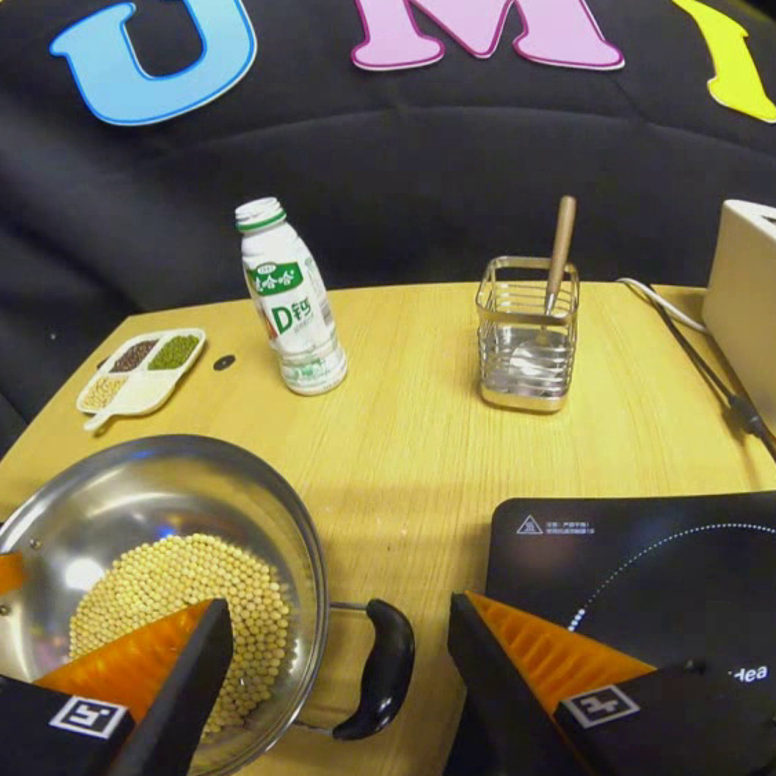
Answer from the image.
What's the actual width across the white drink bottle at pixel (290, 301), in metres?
Probably around 0.060 metres.

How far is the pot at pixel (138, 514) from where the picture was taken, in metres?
That's 0.311 metres.

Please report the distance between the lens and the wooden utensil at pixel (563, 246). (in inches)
12.5 inches, roughly.

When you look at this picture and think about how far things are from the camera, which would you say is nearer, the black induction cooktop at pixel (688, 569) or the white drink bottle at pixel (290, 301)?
Looks like the black induction cooktop.

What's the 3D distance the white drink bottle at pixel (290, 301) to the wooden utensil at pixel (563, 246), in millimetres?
241 millimetres

